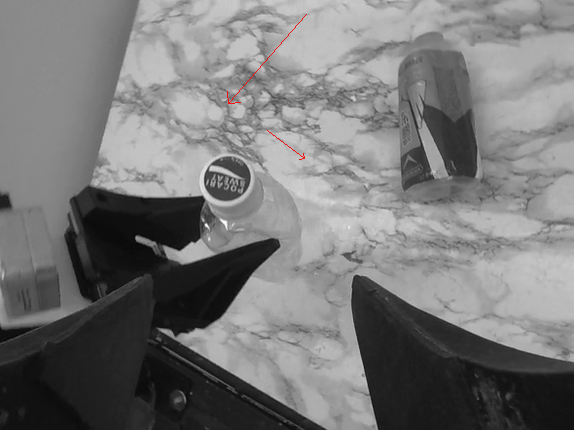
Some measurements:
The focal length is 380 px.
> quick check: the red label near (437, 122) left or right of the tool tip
Right.
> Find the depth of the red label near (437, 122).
36.1 cm.
